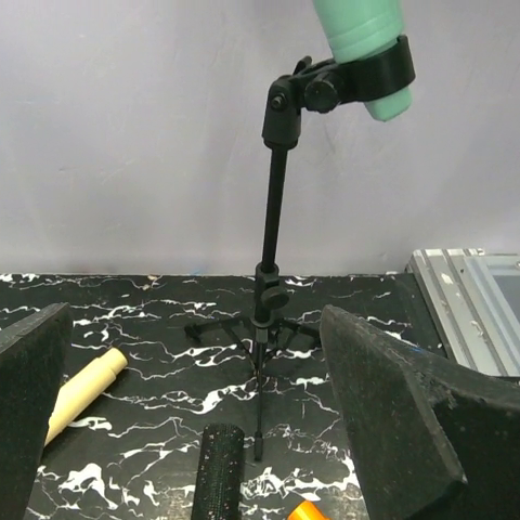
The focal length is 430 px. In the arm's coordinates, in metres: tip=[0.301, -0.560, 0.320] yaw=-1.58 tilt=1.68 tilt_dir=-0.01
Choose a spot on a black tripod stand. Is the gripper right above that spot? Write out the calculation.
Black tripod stand: at (272, 271)
Going straight down, the gripper lands: below the picture
Gap right in the picture ≈ 0.054 m
Gap up in the picture ≈ 0.149 m
Picture right, in the arm's axes = (cos(yaw), sin(yaw)) = (cos(-1.58), sin(-1.58)) = (-0.009, -1.000)
Picture up, in the arm's axes = (-sin(yaw), cos(yaw)) = (1.000, -0.009)
Move = gap right × picture right + gap up × picture up = 0.054 × (-0.009, -1.000) + 0.149 × (1.000, -0.009) = (0.149, -0.055) m
Goal = tip + move = (0.301, -0.560) + (0.149, -0.055) = (0.450, -0.615) m
Distance to move = √(0.149² + (-0.055)²) = 0.159 m
Lined up (within 0.02 m)? 0.159 ≥ 0.02, so no
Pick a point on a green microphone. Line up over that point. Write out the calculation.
Green microphone: at (363, 43)
Going straight down, the gripper lands: below the picture
Gap right in the picture ≈ 0.077 m
Gap up in the picture ≈ 0.110 m
Picture right, in the arm's axes = (cos(yaw), sin(yaw)) = (cos(-1.58), sin(-1.58)) = (-0.009, -1.000)
Picture up, in the arm's axes = (-sin(yaw), cos(yaw)) = (1.000, -0.009)
Move = gap right × picture right + gap up × picture up = 0.077 × (-0.009, -1.000) + 0.110 × (1.000, -0.009) = (0.109, -0.078) m
Goal = tip + move = (0.301, -0.560) + (0.109, -0.078) = (0.410, -0.638) m
Distance to move = √(0.109² + (-0.078)²) = 0.134 m
Lined up to begin with (within 0.02 m)? 0.134 ≥ 0.02, so no
